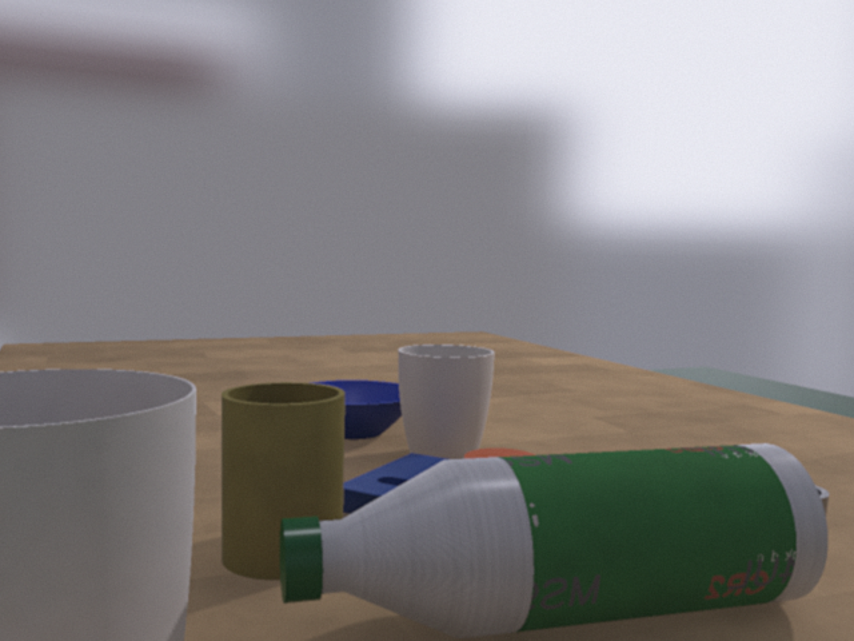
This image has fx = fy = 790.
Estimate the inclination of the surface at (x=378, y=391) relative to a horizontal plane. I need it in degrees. 54°.
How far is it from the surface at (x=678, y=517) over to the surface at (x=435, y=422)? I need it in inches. 10.0 in.
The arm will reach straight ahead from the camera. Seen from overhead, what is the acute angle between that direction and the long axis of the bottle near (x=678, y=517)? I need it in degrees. 75°.
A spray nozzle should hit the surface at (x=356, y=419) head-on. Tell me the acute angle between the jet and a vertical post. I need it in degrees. 49°.
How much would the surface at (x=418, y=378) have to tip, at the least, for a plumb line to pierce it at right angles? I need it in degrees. 87°.
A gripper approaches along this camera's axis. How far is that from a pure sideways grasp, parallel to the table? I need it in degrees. 5°.
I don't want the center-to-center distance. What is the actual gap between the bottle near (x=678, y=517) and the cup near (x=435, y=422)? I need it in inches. 7.2 in.
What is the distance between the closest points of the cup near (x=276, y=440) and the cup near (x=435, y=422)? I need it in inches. 5.6 in.
